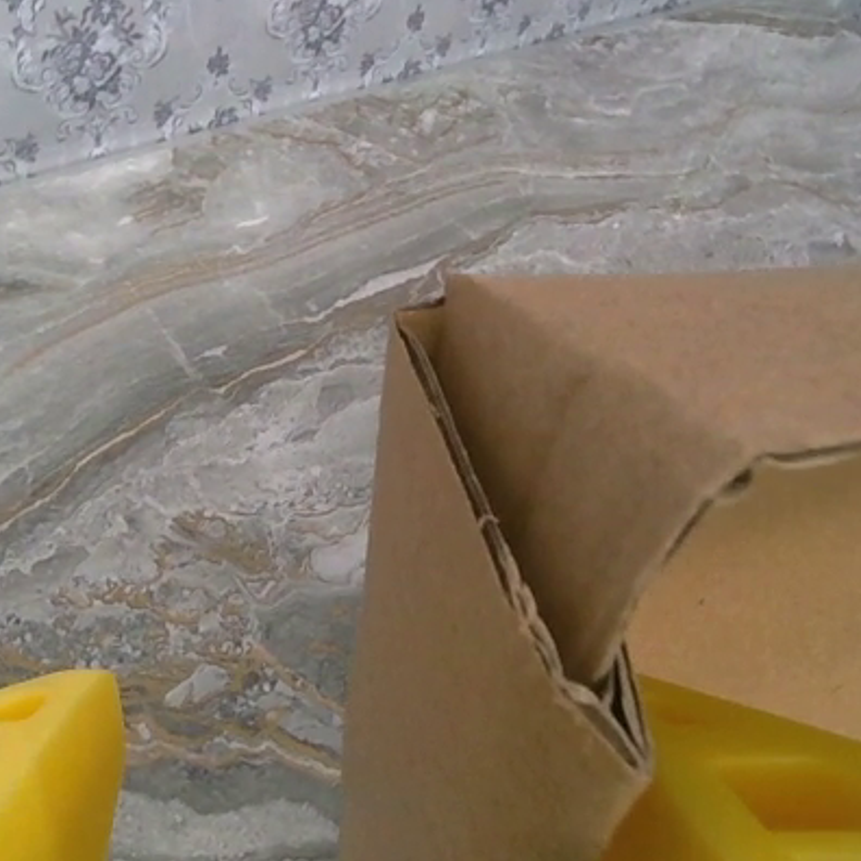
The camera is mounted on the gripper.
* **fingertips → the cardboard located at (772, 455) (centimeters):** 5.7
